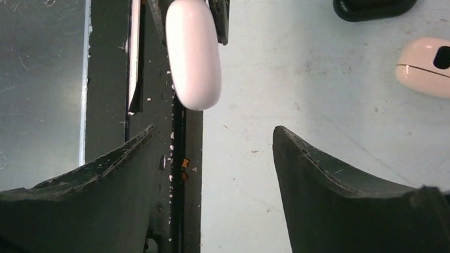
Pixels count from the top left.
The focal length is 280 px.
<question>Estimate how far the cream case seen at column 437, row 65 sits to the left or right of the gripper tips.</question>
<answer>Looks like 17.5 centimeters to the right.</answer>
<question>What's the approach distance from the fingertips to the cream case?</question>
<answer>About 7.7 centimeters.</answer>
